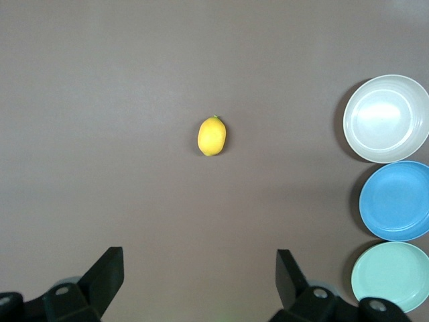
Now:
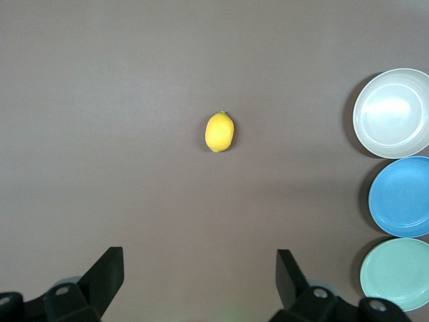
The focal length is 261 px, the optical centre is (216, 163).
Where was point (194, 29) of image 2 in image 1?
[187, 35]
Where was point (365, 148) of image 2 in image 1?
[355, 153]
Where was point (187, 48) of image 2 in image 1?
[180, 54]
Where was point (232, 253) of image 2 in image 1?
[224, 255]
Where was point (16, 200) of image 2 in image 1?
[12, 202]
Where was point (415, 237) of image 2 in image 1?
[405, 241]
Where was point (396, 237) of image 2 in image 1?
[386, 240]
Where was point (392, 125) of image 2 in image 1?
[382, 130]
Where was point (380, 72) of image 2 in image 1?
[370, 78]
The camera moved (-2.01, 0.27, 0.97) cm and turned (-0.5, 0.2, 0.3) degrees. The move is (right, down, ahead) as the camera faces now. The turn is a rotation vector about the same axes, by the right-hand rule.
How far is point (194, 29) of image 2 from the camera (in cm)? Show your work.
In image 1: (187, 35)
Lens distortion: small
With the camera's turn undone = (187, 35) rotated by (0.5, -0.2, -0.3) degrees = (185, 32)
Disparity in x = 185 - 194 = -9 px, too small to triangulate
Estimated depth ≈ 58.4 cm
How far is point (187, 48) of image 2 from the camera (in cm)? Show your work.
In image 1: (180, 54)
Lens distortion: small
With the camera's turn undone = (180, 54) rotated by (0.5, -0.2, -0.3) degrees = (178, 51)
Disparity in x = 178 - 187 = -9 px, too small to triangulate
Estimated depth ≈ 59.1 cm
